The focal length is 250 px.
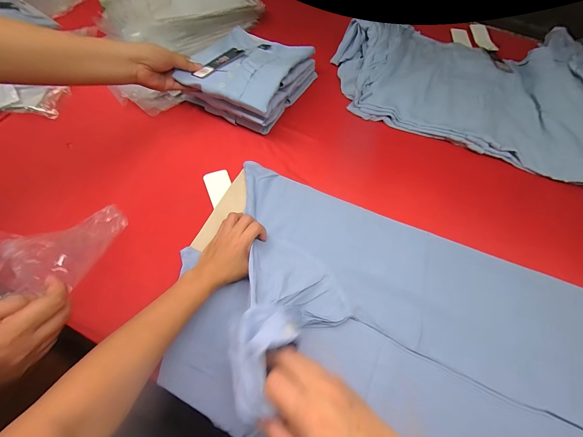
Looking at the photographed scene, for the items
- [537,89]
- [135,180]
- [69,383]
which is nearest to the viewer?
[69,383]

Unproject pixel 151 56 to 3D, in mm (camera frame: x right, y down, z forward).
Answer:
(-260, -301, 469)

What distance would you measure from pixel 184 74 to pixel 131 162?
0.697 feet

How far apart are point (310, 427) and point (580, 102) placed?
81.2 cm

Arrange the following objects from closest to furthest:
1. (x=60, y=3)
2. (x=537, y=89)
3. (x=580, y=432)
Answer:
(x=580, y=432), (x=537, y=89), (x=60, y=3)

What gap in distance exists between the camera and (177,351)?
370mm

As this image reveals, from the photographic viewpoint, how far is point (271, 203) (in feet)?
1.582

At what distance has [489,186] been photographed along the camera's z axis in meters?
0.524

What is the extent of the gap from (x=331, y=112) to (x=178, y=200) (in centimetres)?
40.0

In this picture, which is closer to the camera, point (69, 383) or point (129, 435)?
point (69, 383)

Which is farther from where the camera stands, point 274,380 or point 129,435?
point 129,435

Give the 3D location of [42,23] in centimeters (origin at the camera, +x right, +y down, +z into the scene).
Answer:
(-71.4, -56.0, 72.4)

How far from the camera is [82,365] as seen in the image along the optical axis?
265 millimetres

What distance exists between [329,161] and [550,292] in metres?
0.444

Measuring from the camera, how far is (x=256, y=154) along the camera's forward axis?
0.541 metres

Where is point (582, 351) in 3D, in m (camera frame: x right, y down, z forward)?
(0.437, 0.199, 0.379)

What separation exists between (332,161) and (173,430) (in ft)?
3.280

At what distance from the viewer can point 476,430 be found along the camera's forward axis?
0.344 meters

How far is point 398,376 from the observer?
1.204ft

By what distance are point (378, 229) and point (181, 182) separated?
40.9 cm

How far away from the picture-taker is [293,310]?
374mm

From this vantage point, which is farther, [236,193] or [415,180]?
[415,180]

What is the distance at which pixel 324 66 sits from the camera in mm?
667
